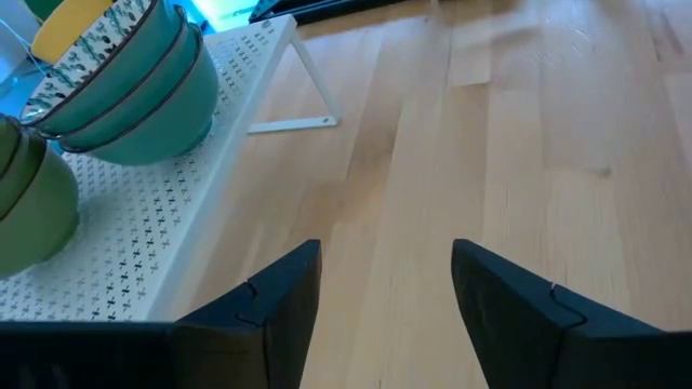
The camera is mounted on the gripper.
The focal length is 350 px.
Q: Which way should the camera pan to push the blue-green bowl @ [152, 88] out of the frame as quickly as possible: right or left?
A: Right
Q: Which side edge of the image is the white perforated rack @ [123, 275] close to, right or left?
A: Left
